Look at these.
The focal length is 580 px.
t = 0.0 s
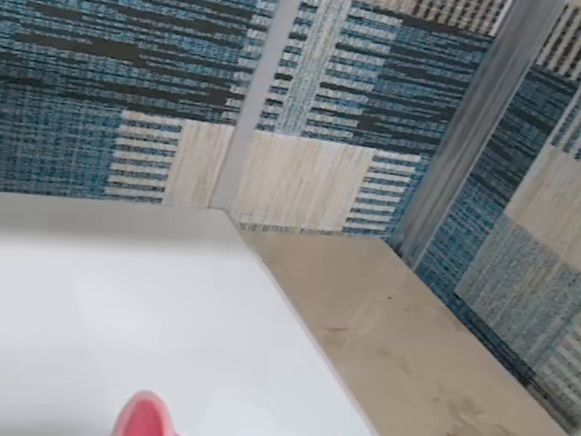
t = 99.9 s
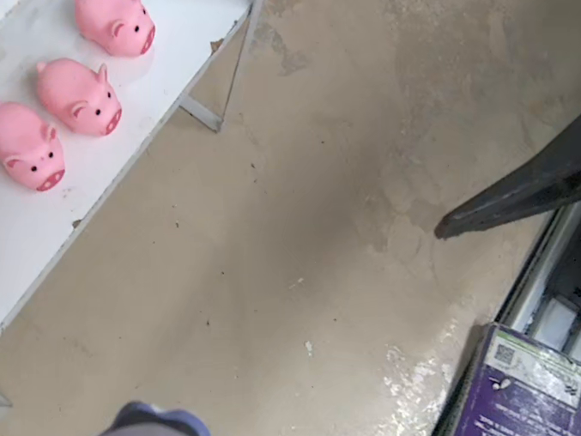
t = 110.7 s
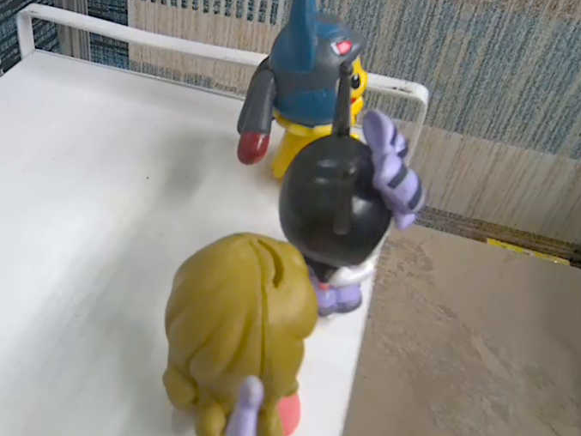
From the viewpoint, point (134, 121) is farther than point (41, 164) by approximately 35 mm.
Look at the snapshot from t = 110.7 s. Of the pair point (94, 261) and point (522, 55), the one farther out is point (522, 55).
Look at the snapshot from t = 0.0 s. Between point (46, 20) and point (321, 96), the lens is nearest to point (46, 20).
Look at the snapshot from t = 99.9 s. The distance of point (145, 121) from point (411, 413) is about 305 mm.
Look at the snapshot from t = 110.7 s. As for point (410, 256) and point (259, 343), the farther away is point (410, 256).
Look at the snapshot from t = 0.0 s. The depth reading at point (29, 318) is 200 mm.
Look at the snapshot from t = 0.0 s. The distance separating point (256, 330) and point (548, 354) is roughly 527 mm.
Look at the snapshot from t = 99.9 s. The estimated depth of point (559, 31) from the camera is 623 mm.
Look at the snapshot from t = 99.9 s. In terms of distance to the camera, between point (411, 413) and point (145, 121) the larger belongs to point (411, 413).
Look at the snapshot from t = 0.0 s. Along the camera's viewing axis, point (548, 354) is 691 mm out.
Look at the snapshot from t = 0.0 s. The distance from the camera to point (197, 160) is 638 mm.
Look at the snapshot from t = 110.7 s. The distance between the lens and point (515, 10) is 686 mm.
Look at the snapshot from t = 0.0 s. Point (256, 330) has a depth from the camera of 252 mm.
